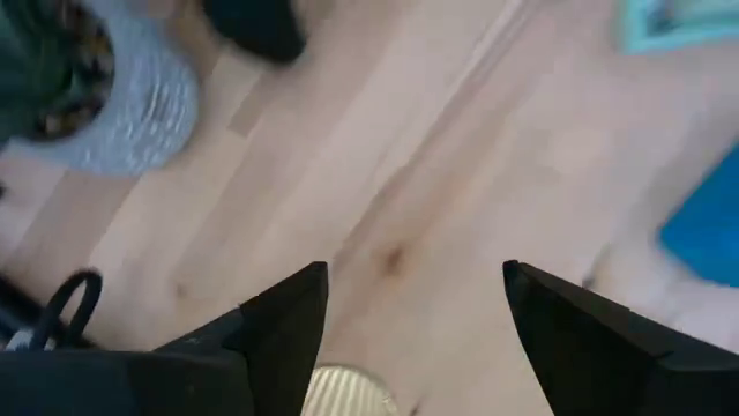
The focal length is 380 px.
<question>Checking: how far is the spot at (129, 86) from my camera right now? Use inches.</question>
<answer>7.0 in.</answer>
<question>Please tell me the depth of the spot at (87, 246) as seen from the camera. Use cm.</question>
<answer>24.0 cm.</answer>
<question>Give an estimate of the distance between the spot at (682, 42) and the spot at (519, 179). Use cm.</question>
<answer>12.4 cm.</answer>
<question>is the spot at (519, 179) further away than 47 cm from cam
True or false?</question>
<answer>False.</answer>
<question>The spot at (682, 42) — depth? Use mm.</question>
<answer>216 mm.</answer>
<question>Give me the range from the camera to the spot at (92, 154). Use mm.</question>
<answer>186 mm.</answer>
